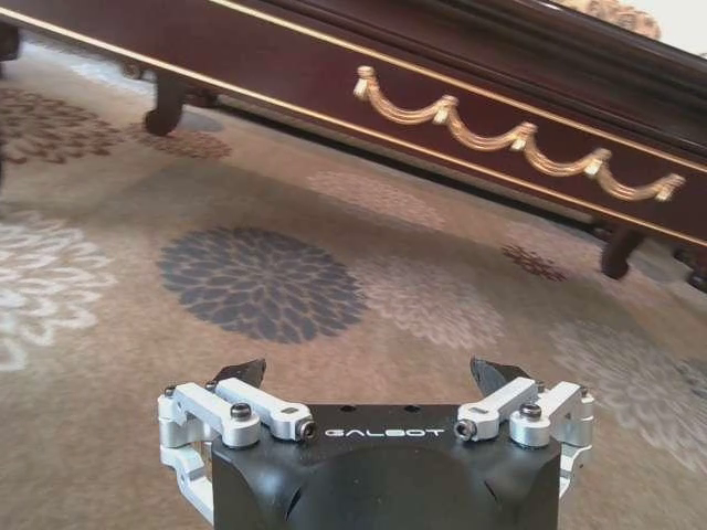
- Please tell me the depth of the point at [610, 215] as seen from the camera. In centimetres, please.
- 64.2 centimetres
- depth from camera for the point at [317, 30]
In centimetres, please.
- 54.0 centimetres
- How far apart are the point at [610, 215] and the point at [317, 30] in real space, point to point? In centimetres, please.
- 49.6 centimetres
